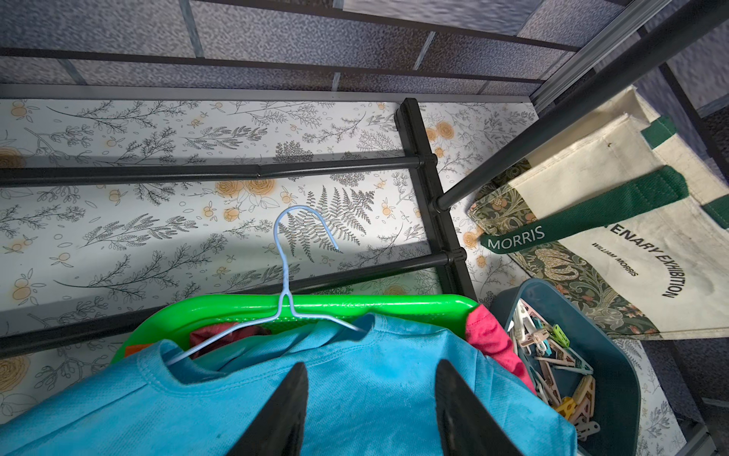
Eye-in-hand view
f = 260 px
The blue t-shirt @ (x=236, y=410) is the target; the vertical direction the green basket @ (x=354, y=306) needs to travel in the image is down.
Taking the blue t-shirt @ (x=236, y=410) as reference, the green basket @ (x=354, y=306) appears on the right side in the photo.
